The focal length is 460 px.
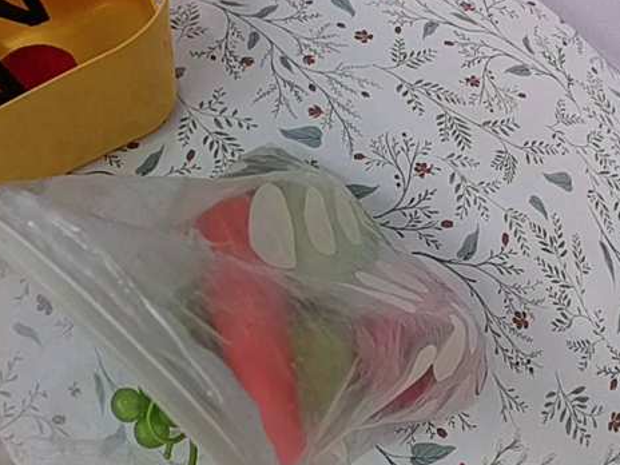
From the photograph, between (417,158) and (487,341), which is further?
(417,158)

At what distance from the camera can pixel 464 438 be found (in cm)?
28.4

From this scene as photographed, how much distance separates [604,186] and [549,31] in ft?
0.614

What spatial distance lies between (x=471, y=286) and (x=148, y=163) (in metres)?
0.260

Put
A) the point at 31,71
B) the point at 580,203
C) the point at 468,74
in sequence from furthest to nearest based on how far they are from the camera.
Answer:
the point at 468,74, the point at 580,203, the point at 31,71

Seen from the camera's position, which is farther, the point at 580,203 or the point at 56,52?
the point at 580,203

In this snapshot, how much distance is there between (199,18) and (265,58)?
8.3cm

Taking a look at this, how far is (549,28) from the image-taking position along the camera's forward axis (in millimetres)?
426

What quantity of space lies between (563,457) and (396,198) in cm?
24.0

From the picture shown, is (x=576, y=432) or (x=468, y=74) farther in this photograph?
(x=468, y=74)

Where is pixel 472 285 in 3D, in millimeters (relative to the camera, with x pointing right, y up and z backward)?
(120, -38, -321)

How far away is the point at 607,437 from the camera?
0.944 feet

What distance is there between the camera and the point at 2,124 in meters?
0.223

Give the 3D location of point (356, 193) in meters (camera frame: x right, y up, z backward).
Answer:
(0.034, 0.029, -0.338)

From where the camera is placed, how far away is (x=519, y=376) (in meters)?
0.301

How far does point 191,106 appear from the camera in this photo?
35.5 cm

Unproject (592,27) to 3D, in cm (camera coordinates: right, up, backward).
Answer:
(32.8, 23.7, -42.2)

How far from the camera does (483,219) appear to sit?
1.113 feet

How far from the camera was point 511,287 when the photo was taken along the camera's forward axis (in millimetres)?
323

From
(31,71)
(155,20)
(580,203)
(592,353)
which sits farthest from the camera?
(580,203)

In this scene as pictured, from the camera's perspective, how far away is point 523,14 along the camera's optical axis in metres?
0.429

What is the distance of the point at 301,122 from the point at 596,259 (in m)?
0.274

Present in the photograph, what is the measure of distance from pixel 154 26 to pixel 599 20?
0.468 metres
